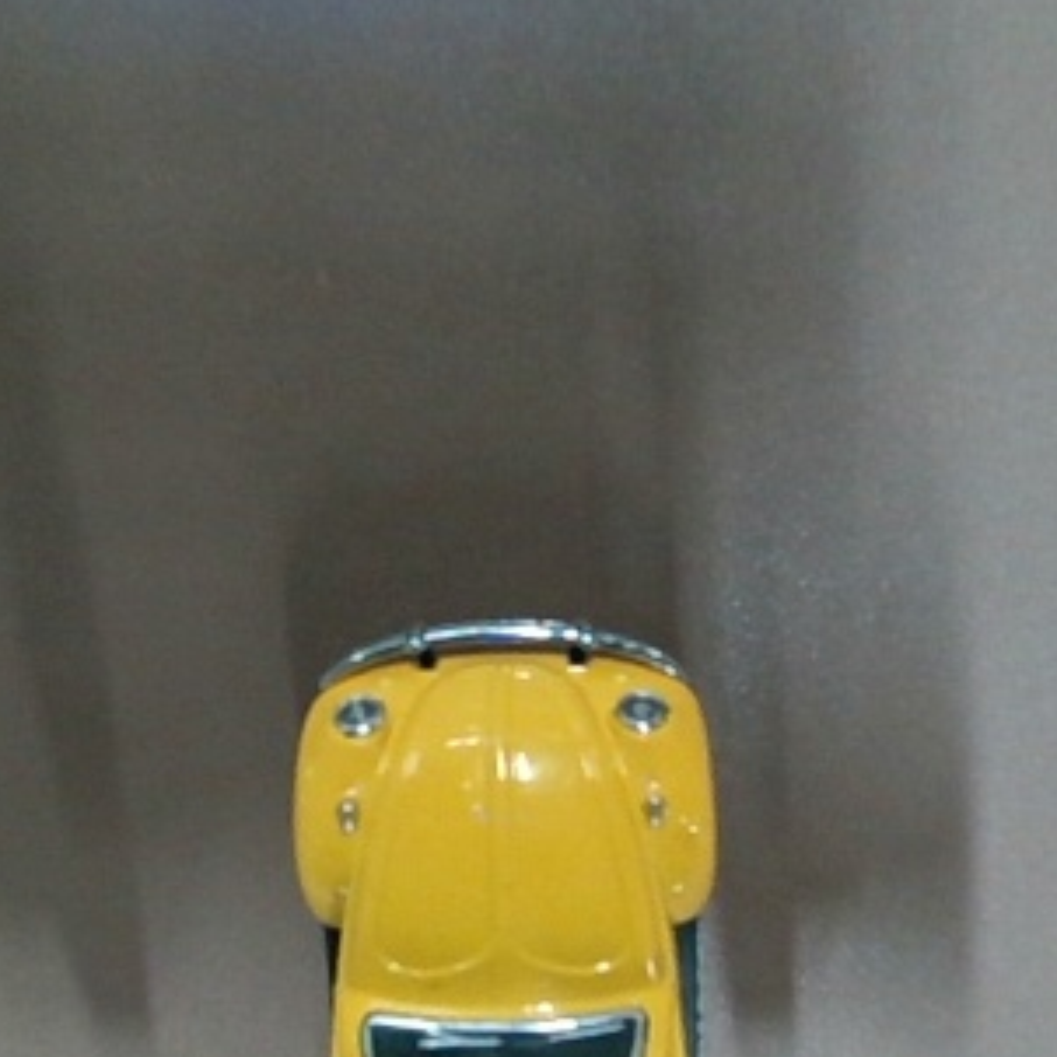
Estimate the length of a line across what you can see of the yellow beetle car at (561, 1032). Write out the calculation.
Physical size ≈ 3.4 cm
Endpoints: (334, 1032), (694, 1032)
Apparent size = 694 − 334 = 360 px
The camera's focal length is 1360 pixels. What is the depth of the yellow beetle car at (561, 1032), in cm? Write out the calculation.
Distance = focal length × physical size ÷ apparent size = 1360 × 3.4 ÷ 360 = 12.8 cm
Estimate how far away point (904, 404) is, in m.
0.15
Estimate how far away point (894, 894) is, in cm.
16.0
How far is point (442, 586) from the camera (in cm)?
15.5
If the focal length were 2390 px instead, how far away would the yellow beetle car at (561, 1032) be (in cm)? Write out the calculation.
Distance = focal length × physical size ÷ apparent size = 2390 × 3.4 ÷ 360 = 22.6 cm
